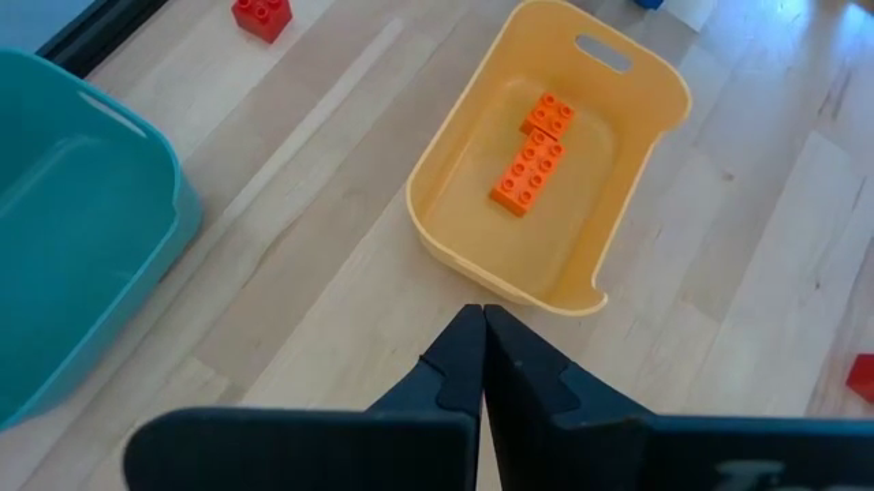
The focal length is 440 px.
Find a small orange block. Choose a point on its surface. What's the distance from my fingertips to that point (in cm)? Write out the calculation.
Where the fingertips would meet: at (481, 326), depth ≈ 11.0 cm
Small orange block: at (551, 116), depth ≈ 36.8 cm
Forward = object depth - fingertip depth = 36.8 - 11.0 = 25.8 cm
Right of the fingertips ≈ 8.2 cm
Down from the fingertips ≈ -13.0 cm
Total distance = √(forward² + right² + down²) = √(25.8² + 8.2² + (-13.0)²) = 30.0 cm
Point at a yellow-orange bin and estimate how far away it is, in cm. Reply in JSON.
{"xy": [533, 257], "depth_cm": 35.6}
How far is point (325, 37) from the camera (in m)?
0.376
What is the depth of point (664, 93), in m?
0.331
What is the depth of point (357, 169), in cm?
35.4
